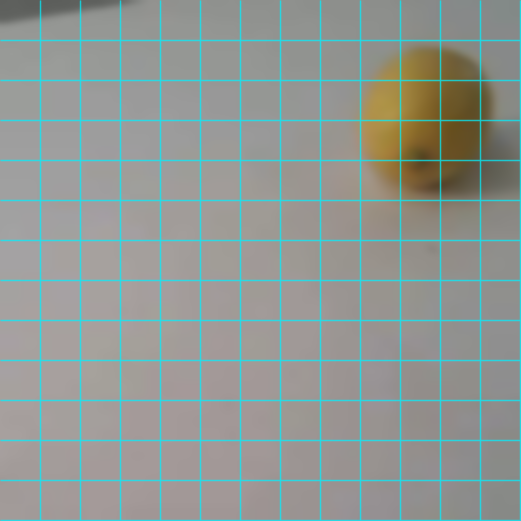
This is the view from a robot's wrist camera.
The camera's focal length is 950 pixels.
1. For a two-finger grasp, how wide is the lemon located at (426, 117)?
0.054 m.
